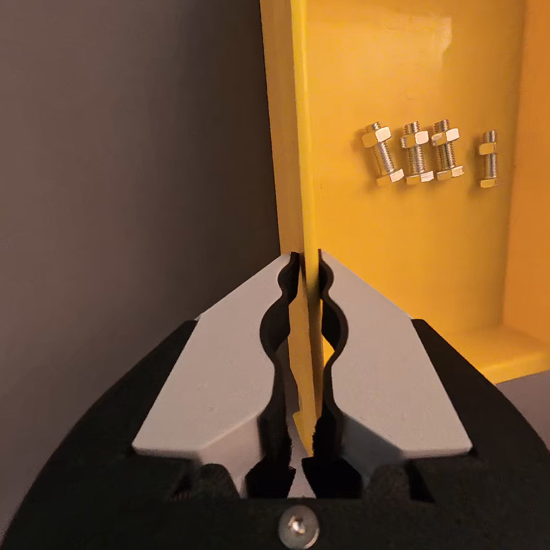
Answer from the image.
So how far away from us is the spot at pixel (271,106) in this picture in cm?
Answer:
17.9
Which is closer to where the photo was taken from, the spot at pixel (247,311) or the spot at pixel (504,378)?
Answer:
spot at pixel (247,311)
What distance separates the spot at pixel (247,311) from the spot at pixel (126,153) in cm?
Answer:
13.9
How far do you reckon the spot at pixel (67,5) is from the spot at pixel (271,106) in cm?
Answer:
10.4
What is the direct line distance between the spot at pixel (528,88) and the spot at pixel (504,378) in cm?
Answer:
18.7
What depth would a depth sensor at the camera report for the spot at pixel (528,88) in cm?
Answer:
20.9
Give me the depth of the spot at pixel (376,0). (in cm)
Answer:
18.4
